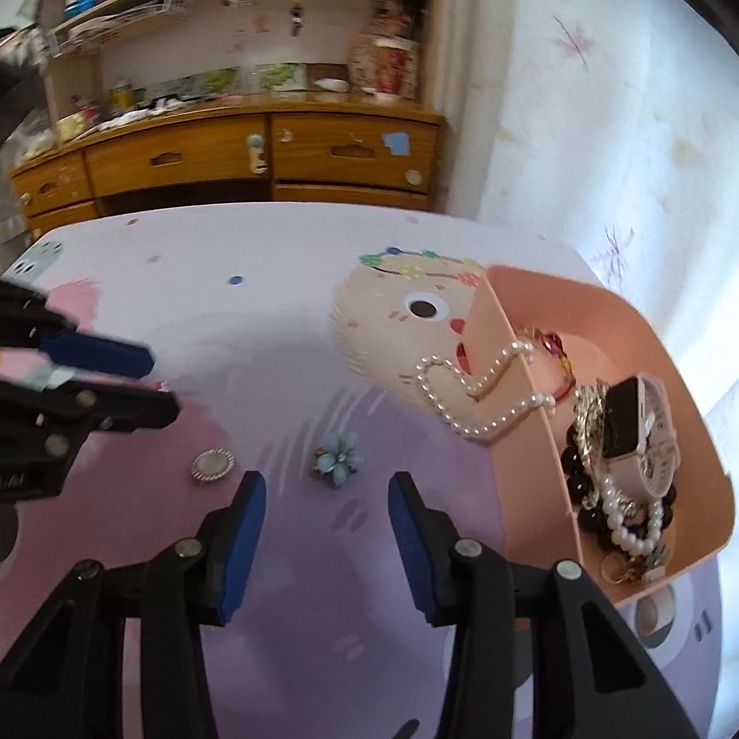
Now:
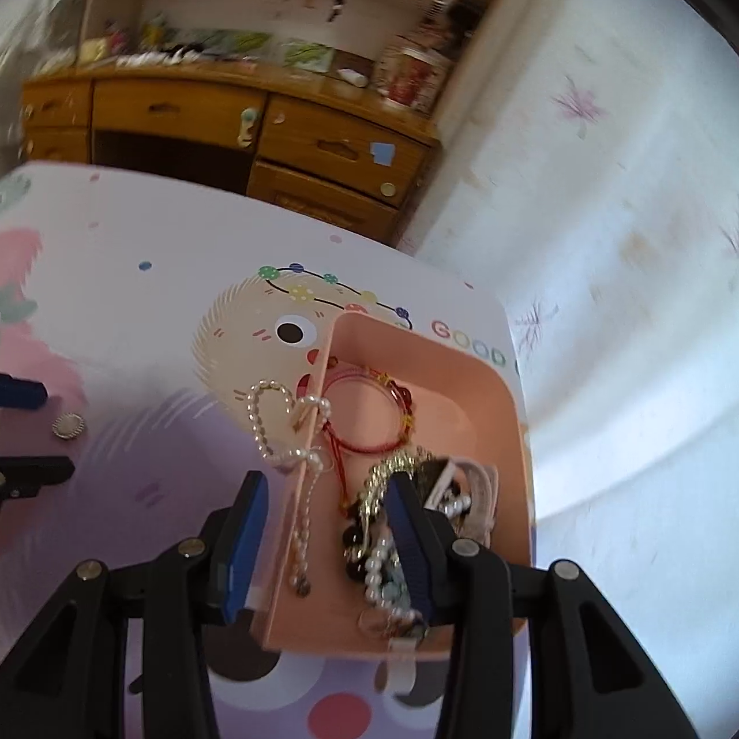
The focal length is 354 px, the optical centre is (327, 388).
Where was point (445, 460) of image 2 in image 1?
[633, 380]
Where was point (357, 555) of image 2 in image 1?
[594, 501]
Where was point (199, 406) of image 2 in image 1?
[369, 401]
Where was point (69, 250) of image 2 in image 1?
[136, 287]
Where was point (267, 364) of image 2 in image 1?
[418, 343]
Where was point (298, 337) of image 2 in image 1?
[432, 312]
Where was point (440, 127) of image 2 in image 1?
[436, 106]
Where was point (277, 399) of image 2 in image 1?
[444, 374]
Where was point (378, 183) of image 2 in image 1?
[402, 173]
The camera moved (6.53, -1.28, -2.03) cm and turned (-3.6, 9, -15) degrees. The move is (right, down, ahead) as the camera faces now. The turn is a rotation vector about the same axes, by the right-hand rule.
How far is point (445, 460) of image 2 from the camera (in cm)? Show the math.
In image 1: (633, 380)
Lens distortion: too large to triangulate
Depth ≈ 16.6 cm
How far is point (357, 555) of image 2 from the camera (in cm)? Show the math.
In image 1: (594, 501)
Lens distortion: too large to triangulate
Depth ≈ 15.3 cm
